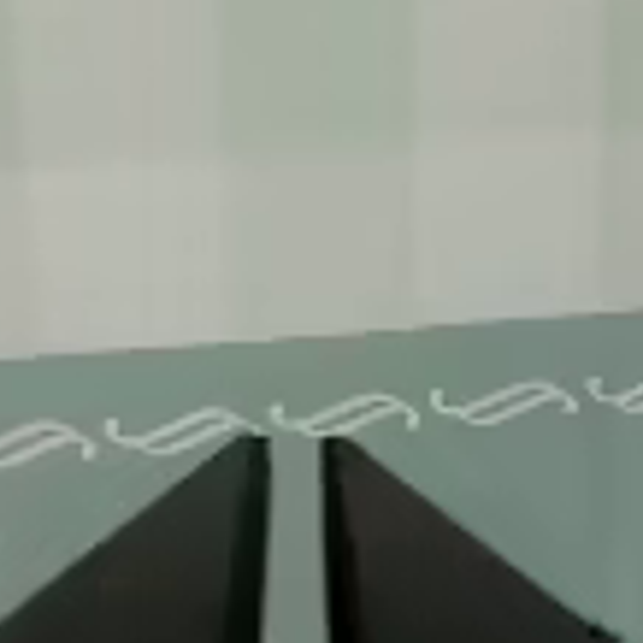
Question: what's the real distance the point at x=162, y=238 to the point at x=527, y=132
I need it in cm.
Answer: 7.8

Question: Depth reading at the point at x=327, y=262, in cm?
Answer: 29.5

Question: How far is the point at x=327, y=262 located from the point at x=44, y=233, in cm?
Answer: 5.8

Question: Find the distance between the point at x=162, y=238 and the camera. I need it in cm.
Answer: 28.9

